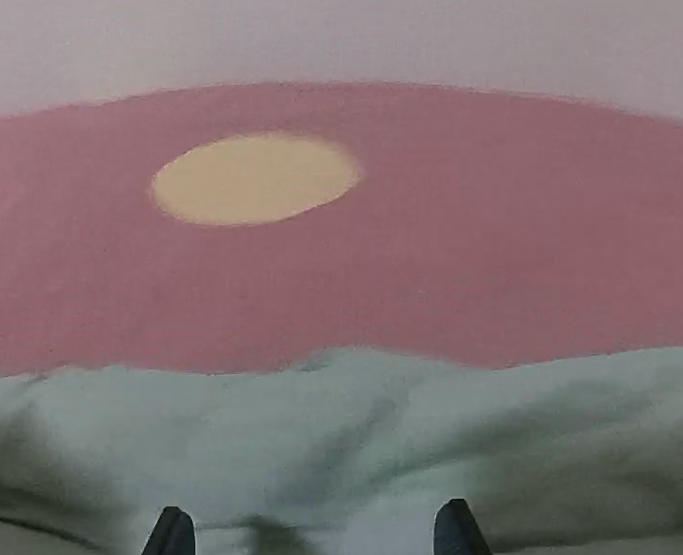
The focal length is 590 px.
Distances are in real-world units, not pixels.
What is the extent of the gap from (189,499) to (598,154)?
1.096 ft

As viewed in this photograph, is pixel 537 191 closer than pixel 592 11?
Yes

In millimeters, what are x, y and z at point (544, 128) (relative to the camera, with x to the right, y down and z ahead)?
(142, -108, 389)

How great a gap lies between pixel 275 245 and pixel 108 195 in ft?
0.422

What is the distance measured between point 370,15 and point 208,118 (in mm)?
156

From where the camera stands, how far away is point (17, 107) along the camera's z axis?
0.495 m

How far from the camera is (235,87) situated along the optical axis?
466 mm

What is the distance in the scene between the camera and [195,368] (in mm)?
225

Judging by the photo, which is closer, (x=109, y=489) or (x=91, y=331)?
(x=109, y=489)

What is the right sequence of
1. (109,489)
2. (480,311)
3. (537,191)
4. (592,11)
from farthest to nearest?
(592,11), (537,191), (480,311), (109,489)

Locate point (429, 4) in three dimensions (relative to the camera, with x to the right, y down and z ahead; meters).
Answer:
(0.072, -0.224, 0.436)

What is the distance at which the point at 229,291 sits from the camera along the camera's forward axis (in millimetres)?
262

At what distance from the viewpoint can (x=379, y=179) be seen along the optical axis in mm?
332

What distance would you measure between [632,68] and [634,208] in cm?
21.5

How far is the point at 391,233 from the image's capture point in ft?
0.950

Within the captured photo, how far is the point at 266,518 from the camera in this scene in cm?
15.3

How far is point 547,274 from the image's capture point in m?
0.262

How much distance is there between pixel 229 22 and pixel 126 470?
0.402 m

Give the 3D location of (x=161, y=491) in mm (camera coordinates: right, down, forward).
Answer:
(-52, 61, 155)

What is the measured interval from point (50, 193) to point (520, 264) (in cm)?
29.1

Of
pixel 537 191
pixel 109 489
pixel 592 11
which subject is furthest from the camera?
pixel 592 11

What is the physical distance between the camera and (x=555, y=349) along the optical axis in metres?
0.225

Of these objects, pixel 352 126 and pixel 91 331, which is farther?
pixel 352 126
